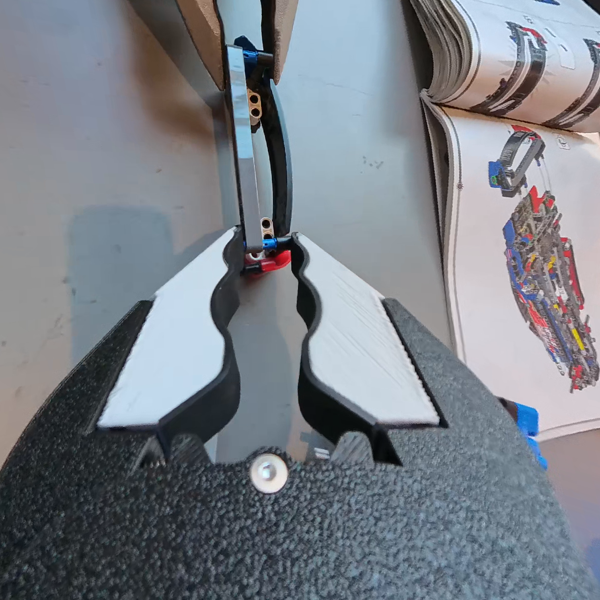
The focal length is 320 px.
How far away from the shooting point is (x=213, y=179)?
0.176 metres

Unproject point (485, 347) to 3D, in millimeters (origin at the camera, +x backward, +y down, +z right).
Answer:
(-253, 32, 133)

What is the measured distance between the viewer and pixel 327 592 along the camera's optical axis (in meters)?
0.045

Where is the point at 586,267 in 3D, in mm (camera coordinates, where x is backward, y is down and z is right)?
(-307, -33, 250)

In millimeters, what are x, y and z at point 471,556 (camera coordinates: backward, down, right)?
(-49, 34, 22)

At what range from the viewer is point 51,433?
0.059 metres

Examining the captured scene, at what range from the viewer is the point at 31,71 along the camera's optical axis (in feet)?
0.454

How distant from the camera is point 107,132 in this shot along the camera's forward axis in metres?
0.152

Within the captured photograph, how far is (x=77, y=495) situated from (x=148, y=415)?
0.62 inches

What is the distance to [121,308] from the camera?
15.2 cm

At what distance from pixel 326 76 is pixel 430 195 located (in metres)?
0.116

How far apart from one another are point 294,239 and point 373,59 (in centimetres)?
20.1

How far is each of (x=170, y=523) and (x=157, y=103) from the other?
19.5 cm

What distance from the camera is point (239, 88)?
143 millimetres

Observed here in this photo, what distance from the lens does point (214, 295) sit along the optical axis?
0.311 ft

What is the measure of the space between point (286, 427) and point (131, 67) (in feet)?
0.720

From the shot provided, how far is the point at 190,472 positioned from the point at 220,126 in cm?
18.6

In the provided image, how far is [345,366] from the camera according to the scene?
0.256 feet
